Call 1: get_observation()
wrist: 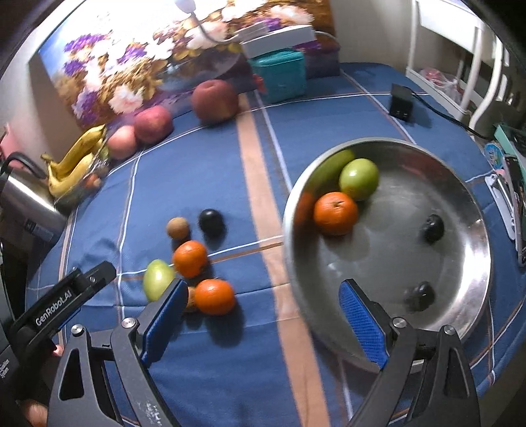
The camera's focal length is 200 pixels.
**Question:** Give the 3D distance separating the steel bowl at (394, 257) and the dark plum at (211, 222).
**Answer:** Best guess: 0.185m.

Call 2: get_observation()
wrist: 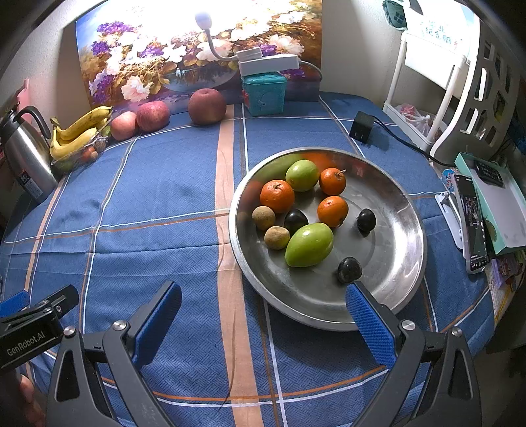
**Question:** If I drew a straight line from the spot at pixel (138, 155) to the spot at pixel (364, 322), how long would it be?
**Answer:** My estimate is 0.414m.

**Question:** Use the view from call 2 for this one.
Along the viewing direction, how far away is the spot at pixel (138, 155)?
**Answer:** Around 0.316m.

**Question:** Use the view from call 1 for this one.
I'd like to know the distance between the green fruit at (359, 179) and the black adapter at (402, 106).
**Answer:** That's roughly 0.193m.

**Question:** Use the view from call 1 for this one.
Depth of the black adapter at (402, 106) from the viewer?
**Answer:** Roughly 0.210m.

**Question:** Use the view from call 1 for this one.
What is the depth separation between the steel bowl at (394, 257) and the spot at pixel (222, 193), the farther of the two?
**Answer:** Around 0.066m deeper.

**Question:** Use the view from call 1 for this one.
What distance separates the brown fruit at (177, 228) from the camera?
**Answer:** I'd say 0.203m.

